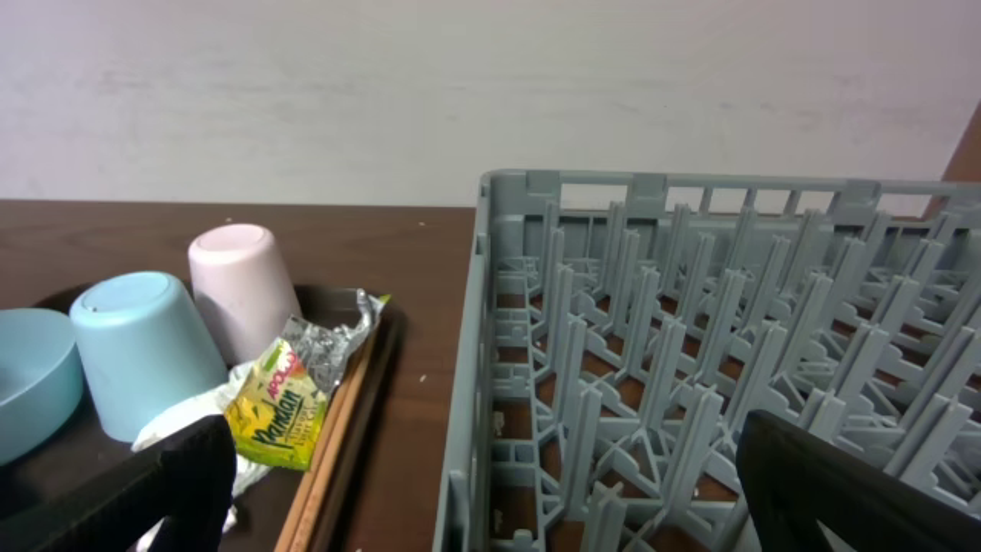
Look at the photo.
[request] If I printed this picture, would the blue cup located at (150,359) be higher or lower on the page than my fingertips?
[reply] higher
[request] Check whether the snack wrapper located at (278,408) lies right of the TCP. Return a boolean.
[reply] false
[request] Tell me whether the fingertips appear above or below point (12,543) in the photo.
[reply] above
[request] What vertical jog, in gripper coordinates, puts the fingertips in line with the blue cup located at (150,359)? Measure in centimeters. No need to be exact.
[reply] 9 centimeters down
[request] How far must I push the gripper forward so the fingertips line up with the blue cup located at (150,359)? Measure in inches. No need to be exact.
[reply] 6 inches
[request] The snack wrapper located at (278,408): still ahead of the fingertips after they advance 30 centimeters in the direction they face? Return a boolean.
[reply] false
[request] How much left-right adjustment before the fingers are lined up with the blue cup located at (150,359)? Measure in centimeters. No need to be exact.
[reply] 19 centimeters left
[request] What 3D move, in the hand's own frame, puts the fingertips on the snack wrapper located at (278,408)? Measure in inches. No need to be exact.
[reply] 5 inches left, 5 inches down, 7 inches forward
